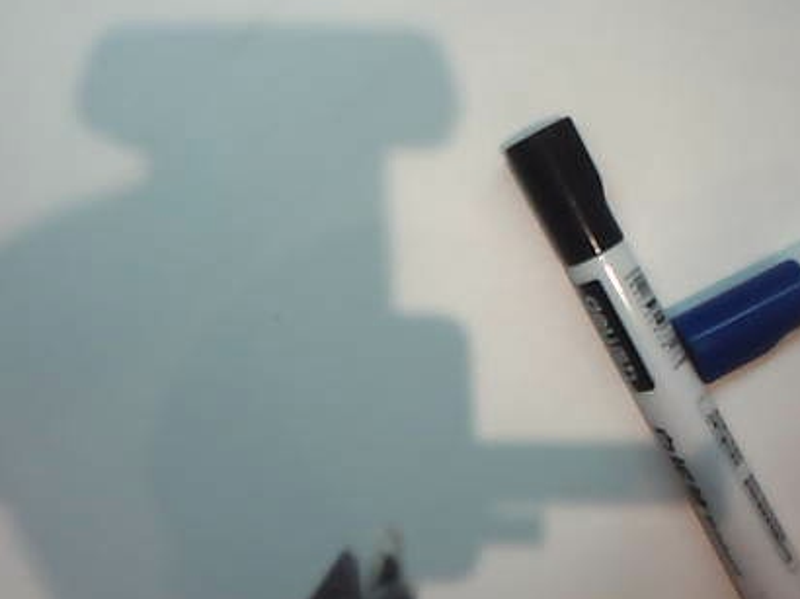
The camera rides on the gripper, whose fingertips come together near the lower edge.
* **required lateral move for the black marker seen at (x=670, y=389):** right
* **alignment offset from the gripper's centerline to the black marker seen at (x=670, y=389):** 0.057 meters to the right / 0.046 meters down
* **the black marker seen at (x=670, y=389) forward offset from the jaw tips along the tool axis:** 0.091 meters
